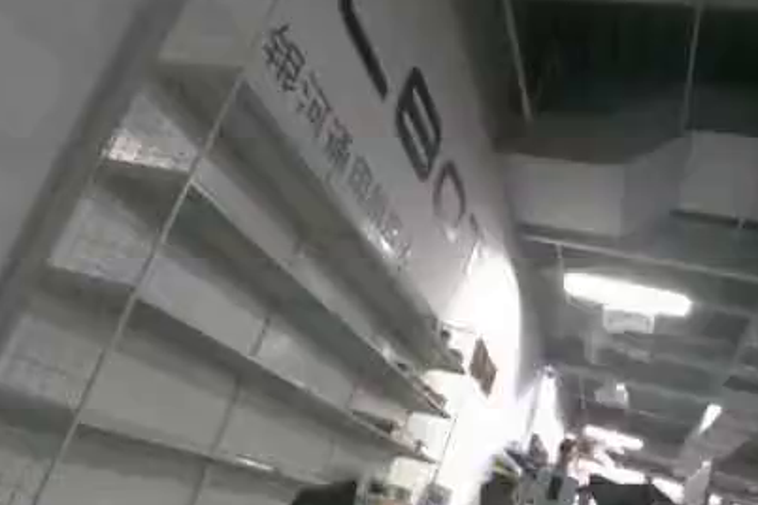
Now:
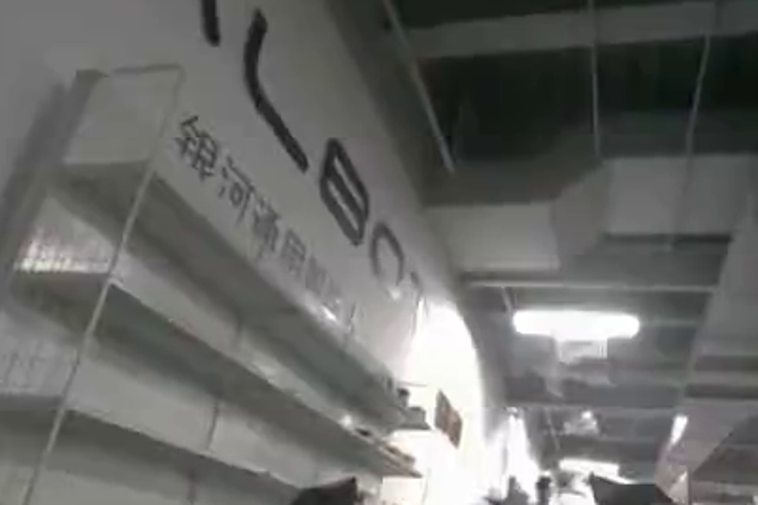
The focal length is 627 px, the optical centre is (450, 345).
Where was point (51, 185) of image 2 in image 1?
[144, 79]
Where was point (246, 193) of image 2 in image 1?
[323, 111]
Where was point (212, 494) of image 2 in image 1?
[253, 399]
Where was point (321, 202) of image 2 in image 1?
[394, 131]
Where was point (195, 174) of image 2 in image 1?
[278, 85]
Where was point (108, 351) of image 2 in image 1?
[178, 248]
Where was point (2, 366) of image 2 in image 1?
[83, 248]
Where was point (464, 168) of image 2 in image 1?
[542, 118]
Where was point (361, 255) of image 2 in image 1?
[425, 191]
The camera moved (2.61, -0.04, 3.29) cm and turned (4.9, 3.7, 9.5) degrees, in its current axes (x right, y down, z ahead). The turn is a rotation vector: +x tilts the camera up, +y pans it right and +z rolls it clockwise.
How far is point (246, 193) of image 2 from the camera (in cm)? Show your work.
Match in image 1: (323, 111)
Lens distortion: small
Corrected for the turn = (323, 111) rotated by (-4.9, -3.7, -9.5) degrees = (252, 194)
Disparity in x = 252 − 246 = 6 px, too small to triangulate
Depth ≈ 291.0 cm
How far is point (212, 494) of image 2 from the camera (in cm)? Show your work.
Match in image 1: (253, 399)
Lens distortion: small
Corrected for the turn = (253, 399) rotated by (-4.9, -3.7, -9.5) degrees = (221, 492)
Disparity in x = 221 − 212 = 9 px, too small to triangulate
Depth ≈ 266.3 cm
